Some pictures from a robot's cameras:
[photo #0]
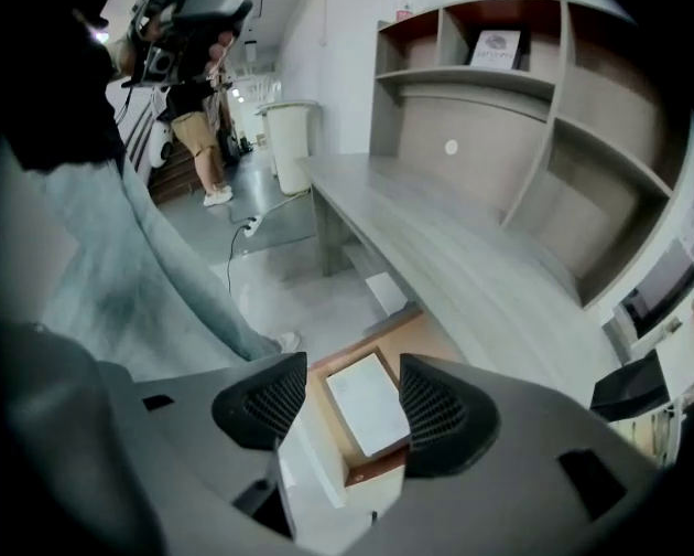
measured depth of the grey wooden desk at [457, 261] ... 9 inches
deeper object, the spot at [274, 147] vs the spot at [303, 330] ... the spot at [274, 147]
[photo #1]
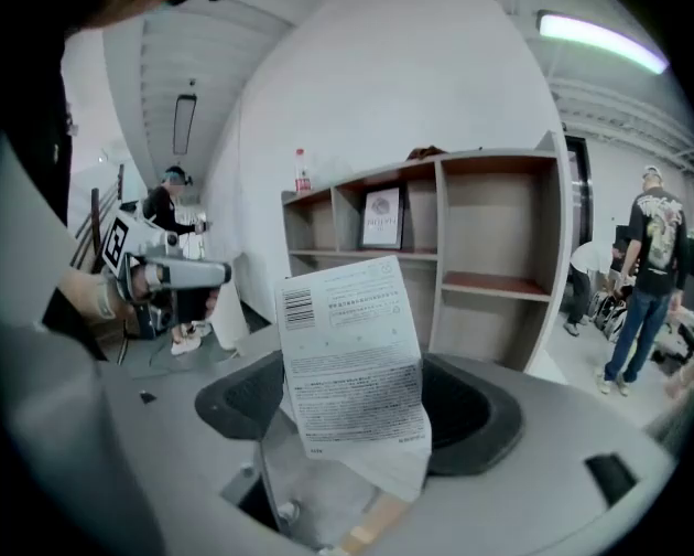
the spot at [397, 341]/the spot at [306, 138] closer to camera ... the spot at [397, 341]
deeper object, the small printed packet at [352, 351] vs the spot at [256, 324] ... the spot at [256, 324]
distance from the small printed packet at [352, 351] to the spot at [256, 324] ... 80 inches
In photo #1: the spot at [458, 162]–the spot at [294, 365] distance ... 18 inches
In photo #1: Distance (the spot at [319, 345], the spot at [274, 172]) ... 45 inches
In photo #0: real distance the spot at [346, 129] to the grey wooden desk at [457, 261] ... 50 inches
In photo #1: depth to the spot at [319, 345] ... 4 inches
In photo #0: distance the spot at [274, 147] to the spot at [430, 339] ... 63 inches
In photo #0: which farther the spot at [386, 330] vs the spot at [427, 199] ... the spot at [427, 199]
